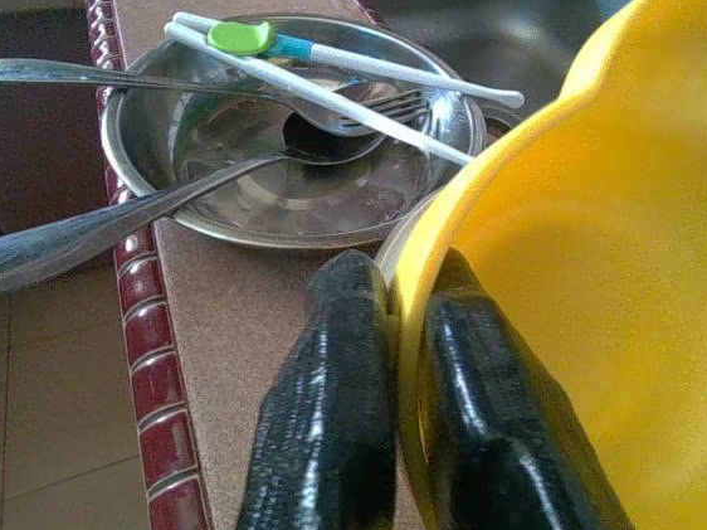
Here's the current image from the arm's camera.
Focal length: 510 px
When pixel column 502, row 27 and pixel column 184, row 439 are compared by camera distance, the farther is pixel column 502, row 27.
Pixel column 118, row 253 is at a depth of 19 cm.
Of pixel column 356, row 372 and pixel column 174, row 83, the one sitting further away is pixel column 174, row 83.
